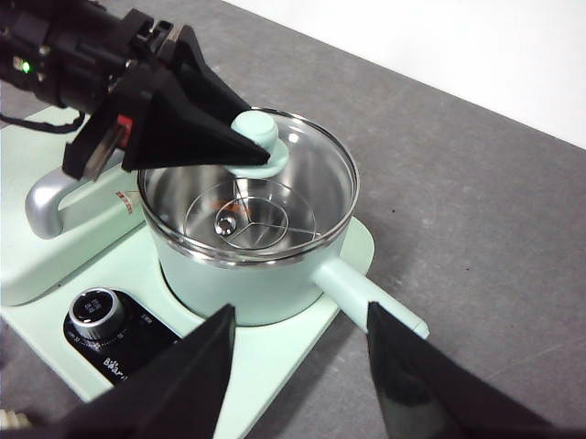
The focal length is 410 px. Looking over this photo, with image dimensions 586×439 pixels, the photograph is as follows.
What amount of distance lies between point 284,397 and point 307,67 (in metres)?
0.533

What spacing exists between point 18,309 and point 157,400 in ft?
0.992

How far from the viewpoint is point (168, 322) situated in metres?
0.316

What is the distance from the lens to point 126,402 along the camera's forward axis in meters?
0.073

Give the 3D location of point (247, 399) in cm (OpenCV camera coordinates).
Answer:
(-3.6, 12.5, 28.5)

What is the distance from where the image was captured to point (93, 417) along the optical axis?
0.226ft

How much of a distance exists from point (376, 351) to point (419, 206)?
41.6cm

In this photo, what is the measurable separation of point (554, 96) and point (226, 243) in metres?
0.540

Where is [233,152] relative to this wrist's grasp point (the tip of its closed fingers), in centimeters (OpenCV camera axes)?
(-4.2, -7.1, 13.3)

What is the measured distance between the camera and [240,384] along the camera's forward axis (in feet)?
0.954

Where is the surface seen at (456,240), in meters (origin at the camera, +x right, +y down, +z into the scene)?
(0.177, 0.026, 0.470)

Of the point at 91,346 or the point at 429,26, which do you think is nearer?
the point at 91,346

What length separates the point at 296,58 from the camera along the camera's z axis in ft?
2.320

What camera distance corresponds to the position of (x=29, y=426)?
0.305 meters

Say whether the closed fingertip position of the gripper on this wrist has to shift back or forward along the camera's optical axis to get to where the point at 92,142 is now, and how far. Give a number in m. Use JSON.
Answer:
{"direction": "forward", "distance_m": 0.091}

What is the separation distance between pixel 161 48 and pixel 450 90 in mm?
557

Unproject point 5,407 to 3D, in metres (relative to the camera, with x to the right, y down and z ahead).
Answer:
(-0.227, 0.146, 0.315)

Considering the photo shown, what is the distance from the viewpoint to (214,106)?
282 millimetres

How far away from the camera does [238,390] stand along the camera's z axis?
0.288 metres

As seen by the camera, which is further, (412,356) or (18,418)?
(18,418)

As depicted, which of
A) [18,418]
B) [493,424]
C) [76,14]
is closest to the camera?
[493,424]

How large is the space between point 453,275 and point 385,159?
0.187 meters

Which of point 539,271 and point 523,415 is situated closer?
point 523,415

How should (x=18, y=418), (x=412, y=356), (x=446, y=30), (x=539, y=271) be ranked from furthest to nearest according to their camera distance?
(x=446, y=30)
(x=539, y=271)
(x=18, y=418)
(x=412, y=356)

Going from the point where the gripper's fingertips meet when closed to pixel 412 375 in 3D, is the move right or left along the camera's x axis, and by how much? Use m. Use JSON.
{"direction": "right", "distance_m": 0.022}

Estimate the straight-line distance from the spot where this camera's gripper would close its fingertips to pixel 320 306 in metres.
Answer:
0.218

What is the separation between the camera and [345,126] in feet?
1.945
